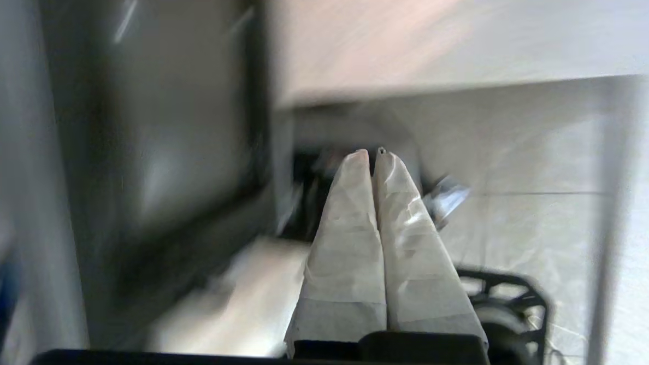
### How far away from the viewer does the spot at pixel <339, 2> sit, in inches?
14 in.

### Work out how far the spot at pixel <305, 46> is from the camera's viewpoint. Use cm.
38 cm.

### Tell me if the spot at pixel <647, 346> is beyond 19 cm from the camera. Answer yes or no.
Yes.

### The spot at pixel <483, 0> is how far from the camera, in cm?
33 cm.

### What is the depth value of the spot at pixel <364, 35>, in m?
0.37 m.

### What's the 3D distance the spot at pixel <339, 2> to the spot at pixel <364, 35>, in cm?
4 cm.

